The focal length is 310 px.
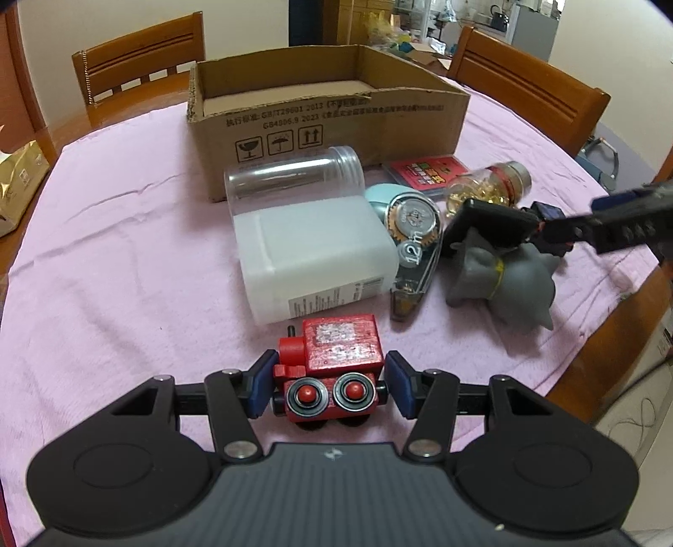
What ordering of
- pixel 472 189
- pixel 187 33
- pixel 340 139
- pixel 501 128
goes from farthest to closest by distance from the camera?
1. pixel 187 33
2. pixel 501 128
3. pixel 340 139
4. pixel 472 189

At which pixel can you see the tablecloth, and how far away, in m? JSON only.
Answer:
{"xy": [118, 261], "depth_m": 0.195}

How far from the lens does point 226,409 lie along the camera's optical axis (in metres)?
0.076

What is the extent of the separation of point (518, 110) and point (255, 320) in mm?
656

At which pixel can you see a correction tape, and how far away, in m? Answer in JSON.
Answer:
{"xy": [414, 248], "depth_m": 0.188}

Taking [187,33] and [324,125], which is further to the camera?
[187,33]

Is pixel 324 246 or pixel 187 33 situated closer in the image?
pixel 324 246

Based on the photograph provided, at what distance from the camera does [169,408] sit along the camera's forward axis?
74 mm

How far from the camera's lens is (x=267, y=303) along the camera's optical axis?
6.01 inches

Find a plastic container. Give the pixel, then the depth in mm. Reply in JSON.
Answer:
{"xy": [316, 256], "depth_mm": 157}

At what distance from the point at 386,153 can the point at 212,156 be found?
5.93 inches

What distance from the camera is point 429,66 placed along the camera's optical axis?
247.4cm

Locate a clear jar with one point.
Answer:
[290, 177]

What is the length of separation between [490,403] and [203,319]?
0.512ft

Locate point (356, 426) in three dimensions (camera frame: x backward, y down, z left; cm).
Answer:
(-14.4, 7.1, -1.2)

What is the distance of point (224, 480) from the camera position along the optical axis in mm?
48

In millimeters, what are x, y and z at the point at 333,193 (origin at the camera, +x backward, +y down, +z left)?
(-196, -58, 0)

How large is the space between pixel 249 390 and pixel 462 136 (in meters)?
0.374

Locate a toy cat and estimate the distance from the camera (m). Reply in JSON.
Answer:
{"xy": [504, 278], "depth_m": 0.162}

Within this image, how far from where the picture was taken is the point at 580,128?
366 mm

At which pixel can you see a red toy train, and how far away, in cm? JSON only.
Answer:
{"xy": [332, 370], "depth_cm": 12.9}

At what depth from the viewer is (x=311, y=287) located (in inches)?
6.18

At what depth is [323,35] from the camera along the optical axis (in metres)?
3.037
